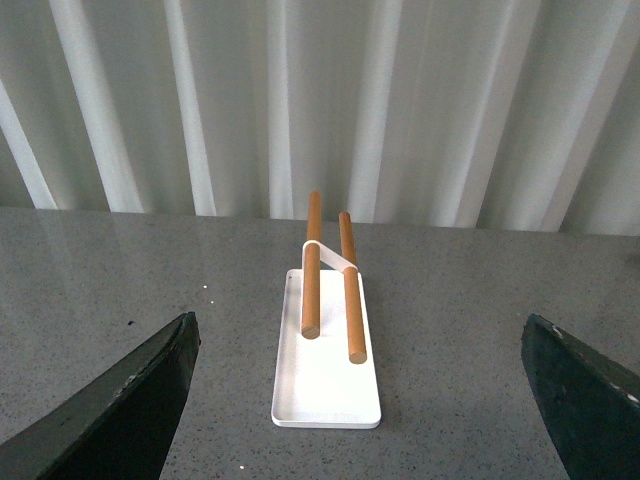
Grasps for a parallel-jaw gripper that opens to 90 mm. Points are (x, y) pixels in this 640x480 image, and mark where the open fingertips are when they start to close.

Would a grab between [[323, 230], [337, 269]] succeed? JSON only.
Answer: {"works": false, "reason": "too_narrow"}

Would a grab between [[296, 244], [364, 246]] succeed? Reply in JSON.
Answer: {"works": true}

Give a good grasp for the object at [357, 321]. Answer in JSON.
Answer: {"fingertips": [[293, 255], [368, 258]]}

